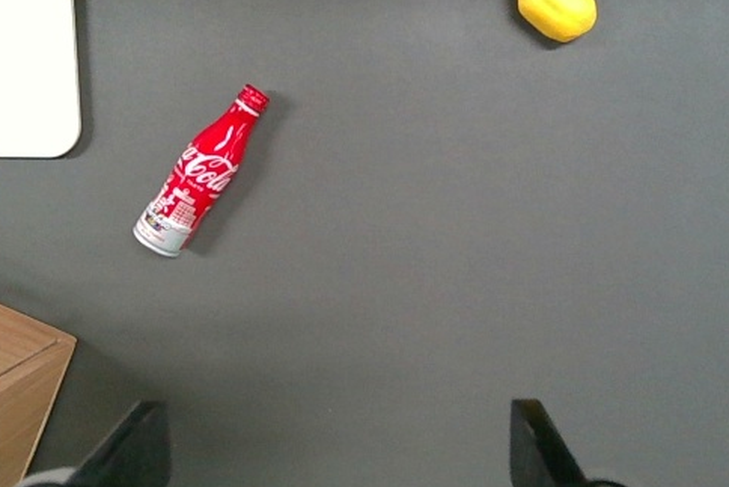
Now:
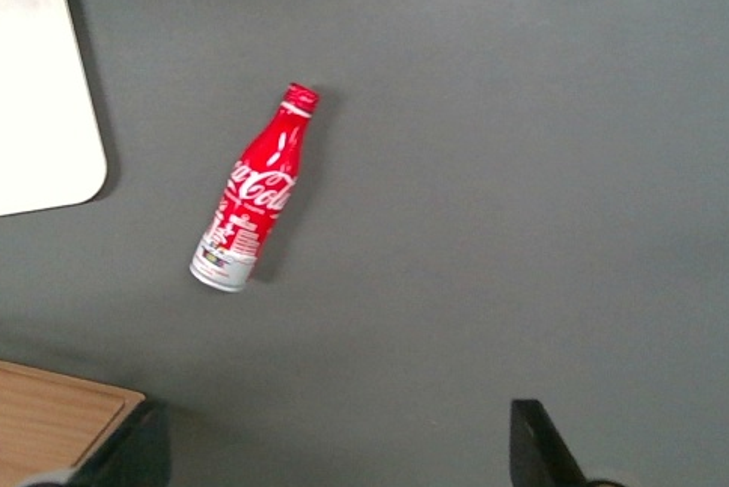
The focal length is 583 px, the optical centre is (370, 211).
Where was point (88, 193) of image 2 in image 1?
[58, 151]
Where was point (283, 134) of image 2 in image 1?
[232, 127]
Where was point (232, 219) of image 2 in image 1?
[175, 191]
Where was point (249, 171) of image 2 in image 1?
[196, 152]
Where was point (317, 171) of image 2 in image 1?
[259, 164]
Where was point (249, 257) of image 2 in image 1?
[184, 227]
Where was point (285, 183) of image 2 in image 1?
[226, 168]
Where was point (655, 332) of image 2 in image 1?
[541, 361]
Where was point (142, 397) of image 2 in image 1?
[74, 340]
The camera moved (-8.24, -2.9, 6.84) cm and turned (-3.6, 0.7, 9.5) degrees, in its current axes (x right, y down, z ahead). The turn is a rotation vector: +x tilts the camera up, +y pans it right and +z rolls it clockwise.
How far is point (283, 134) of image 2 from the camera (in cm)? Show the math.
Match in image 1: (232, 127)
Lens distortion: small
With the camera's turn undone = (232, 127) rotated by (3.6, -0.7, -9.5) degrees = (208, 114)
Shift in x = 208 − 283 = -75 px
Pixels from centre = 208 − 370 = -162 px
Depth = (focal length × move right − pixels from centre × move ahead) / shift = (583 × (-8.24) − (-162) × 6.84) / (-75) = (-4803.92 − (-1108.08)) / (-75) = -3695.84 / (-75) = 49.3 cm
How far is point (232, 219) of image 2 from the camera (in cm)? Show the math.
Match in image 1: (175, 191)
Lens distortion: small
With the camera's turn undone = (175, 191) rotated by (3.6, -0.7, -9.5) degrees = (163, 188)
Shift in x = 163 − 232 = -69 px
Pixels from centre = 163 − 370 = -207 px
Depth = (focal length × move right − pixels from centre × move ahead) / shift = (583 × (-8.24) − (-207) × 6.84) / (-69) = (-4803.92 − (-1415.88)) / (-69) = -3388.04 / (-69) = 49.1 cm
